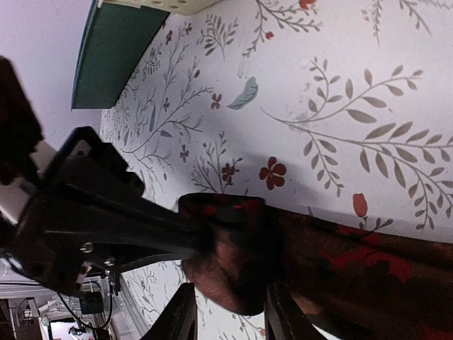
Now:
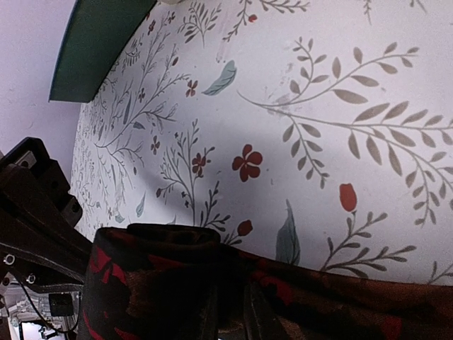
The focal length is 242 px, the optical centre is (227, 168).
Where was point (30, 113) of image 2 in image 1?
[51, 121]
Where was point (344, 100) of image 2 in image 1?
[356, 120]
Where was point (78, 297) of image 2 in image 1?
[109, 294]
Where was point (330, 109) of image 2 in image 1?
[344, 127]
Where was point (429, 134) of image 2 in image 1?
[430, 152]
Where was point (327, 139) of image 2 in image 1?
[342, 155]
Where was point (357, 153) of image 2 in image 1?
[367, 167]
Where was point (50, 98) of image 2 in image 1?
[72, 107]
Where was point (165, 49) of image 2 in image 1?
[185, 61]
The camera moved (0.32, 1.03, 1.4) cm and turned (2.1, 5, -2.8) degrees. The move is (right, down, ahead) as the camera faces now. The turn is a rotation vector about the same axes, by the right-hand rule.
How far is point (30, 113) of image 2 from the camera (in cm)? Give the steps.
In image 1: (51, 121)
Lens distortion: too large to triangulate
Estimated depth ≈ 46.5 cm
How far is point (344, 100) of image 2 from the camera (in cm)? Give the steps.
In image 1: (356, 120)
Lens distortion: too large to triangulate
Estimated depth ≈ 7.6 cm
